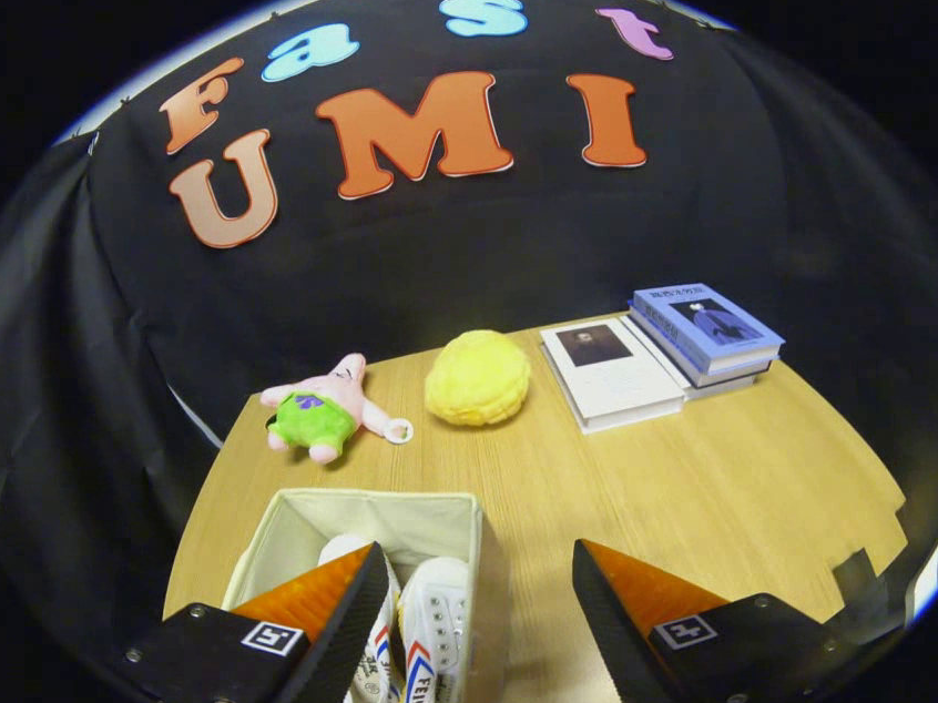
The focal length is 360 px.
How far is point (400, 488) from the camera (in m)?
0.46
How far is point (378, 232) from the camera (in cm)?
64.3
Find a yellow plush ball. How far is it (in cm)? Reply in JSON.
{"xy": [478, 378], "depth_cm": 48.0}
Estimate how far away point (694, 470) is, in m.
0.39
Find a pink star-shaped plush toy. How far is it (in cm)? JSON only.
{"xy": [328, 408], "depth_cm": 49.6}
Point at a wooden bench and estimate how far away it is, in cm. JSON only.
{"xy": [713, 487], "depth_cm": 36.6}
